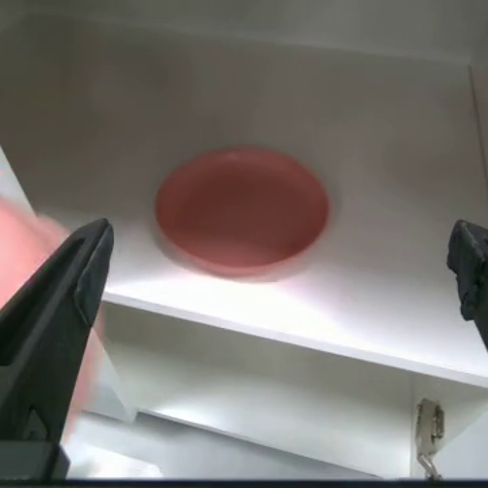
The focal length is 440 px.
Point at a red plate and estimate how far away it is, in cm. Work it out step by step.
Pixel: (241, 201)
Edge pixels: (174, 247), (307, 171)
Span in pixels = √((307 − 174)² + (247 − 171)²) = 153 px
Real span ≈ 14.8 cm
Distance = focal length × real span ÷ span in pixels = 440 × 14.8 ÷ 153 = 42.6 cm
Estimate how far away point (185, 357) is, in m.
0.640
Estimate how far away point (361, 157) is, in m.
0.474
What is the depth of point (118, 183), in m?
0.453
